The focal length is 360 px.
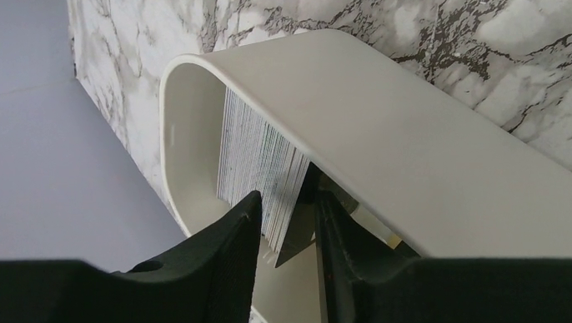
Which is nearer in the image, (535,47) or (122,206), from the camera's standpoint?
(535,47)

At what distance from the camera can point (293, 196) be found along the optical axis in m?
0.14

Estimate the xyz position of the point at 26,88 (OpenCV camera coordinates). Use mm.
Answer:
(-342, -97, 490)

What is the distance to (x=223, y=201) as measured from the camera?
0.19m

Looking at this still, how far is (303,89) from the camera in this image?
11.8 centimetres

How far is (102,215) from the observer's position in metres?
0.45

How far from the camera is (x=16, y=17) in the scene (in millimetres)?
403

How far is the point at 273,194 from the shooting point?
0.15 metres

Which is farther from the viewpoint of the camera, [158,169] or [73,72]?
[73,72]

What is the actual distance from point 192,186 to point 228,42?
0.10 meters

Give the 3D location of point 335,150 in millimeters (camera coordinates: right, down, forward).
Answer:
(14, -3, 99)

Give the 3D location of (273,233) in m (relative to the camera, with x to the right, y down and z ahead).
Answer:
(-0.006, 0.032, 0.165)

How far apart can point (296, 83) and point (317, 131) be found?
24 millimetres

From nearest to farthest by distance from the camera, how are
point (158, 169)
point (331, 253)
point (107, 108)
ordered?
point (331, 253) → point (158, 169) → point (107, 108)

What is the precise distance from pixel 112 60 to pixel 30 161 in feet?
0.61

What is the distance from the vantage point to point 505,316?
3.0 cm

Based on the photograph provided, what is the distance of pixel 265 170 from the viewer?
0.487 feet

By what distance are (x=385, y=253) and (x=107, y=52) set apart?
14.90 inches

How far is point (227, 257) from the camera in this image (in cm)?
8.3

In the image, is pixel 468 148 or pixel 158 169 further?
pixel 158 169

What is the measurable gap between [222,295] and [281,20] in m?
0.15

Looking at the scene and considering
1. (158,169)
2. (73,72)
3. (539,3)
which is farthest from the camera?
(73,72)

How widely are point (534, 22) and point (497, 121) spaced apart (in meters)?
0.04
